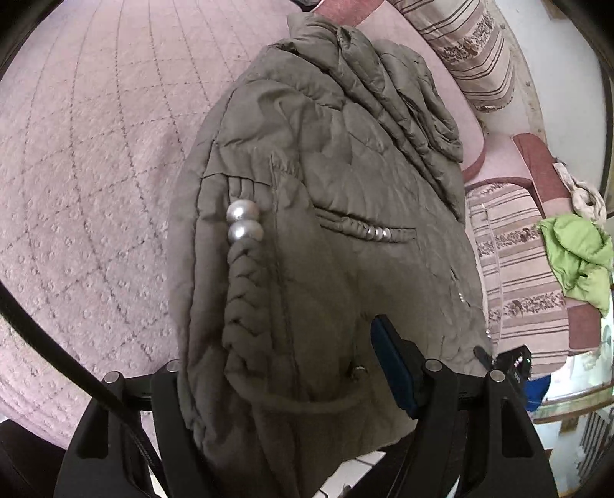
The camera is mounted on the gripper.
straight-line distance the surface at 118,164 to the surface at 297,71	16.1 centimeters
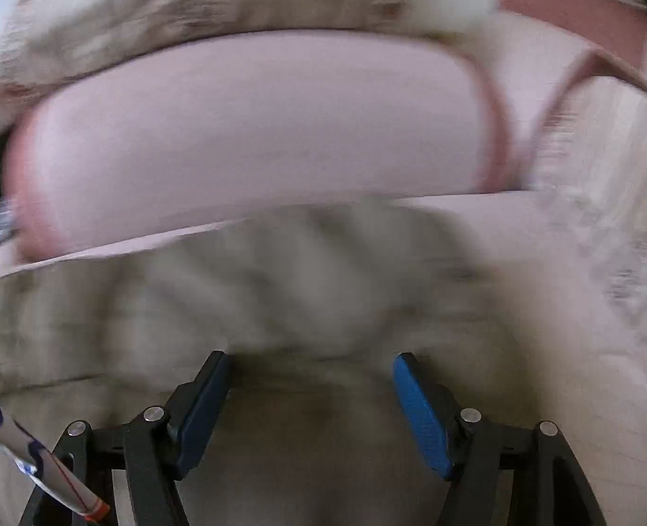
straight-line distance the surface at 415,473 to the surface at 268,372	7.4 centimeters
